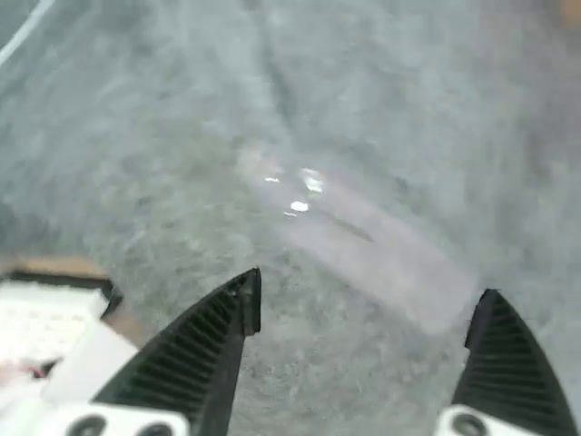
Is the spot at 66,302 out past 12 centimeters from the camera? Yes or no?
yes

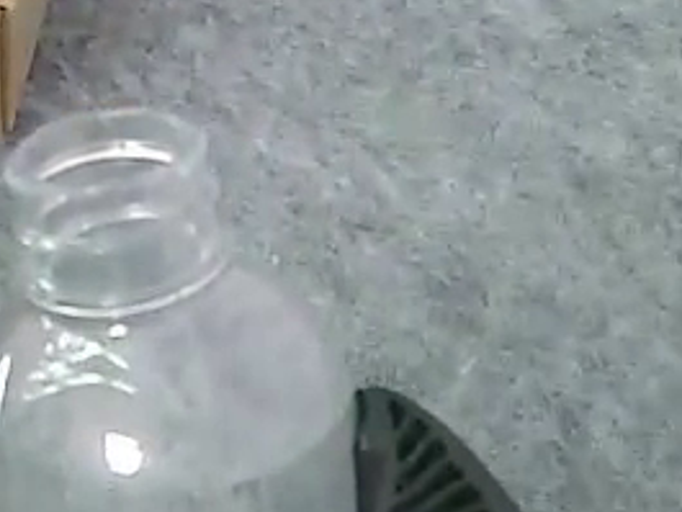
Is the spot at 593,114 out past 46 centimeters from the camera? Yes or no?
no

